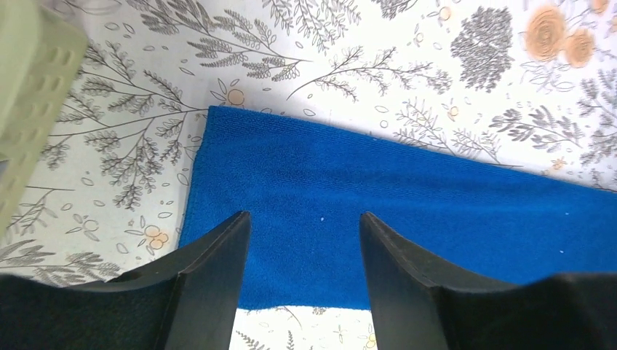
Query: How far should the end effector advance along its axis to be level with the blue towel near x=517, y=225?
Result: Estimated 7.2 cm.
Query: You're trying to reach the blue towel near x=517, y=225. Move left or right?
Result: My answer: right.
